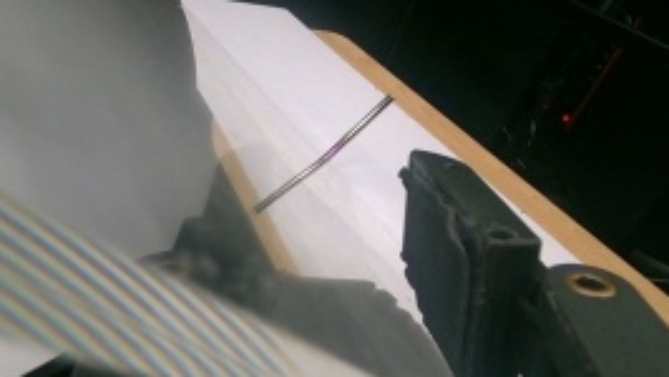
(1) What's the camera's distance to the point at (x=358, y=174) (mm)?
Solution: The point at (x=358, y=174) sits about 407 millimetres away.
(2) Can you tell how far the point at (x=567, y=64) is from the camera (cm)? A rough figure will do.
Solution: Around 193 centimetres.
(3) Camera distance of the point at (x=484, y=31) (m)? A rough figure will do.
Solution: Maybe 1.72 metres.
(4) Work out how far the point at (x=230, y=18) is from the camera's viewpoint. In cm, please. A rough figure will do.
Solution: Maybe 58 centimetres.
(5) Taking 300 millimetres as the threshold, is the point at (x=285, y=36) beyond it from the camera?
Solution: yep
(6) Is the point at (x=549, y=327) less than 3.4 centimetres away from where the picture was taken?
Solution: nope
